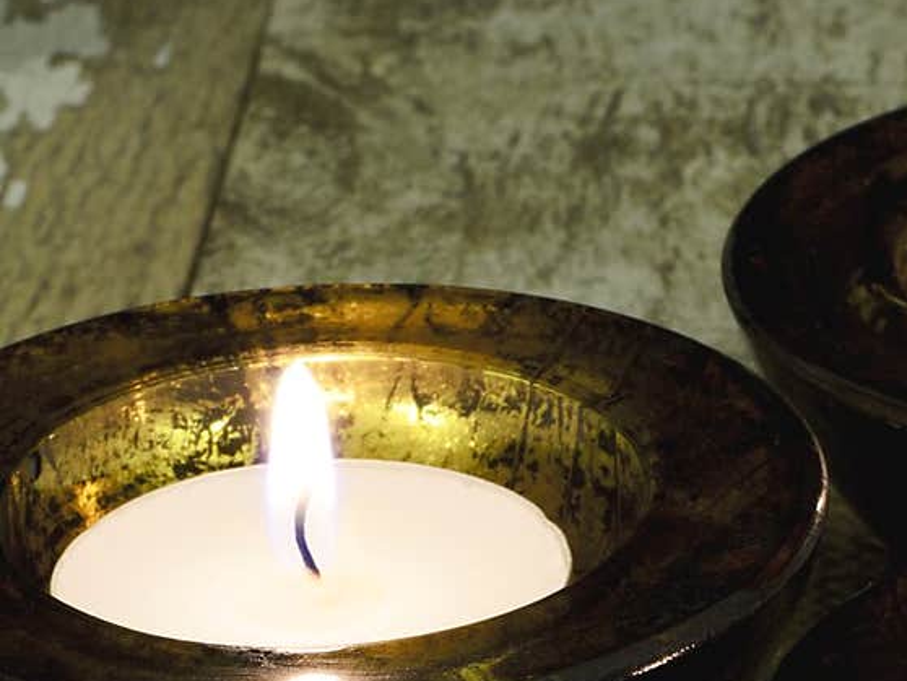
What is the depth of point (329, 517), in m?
0.420
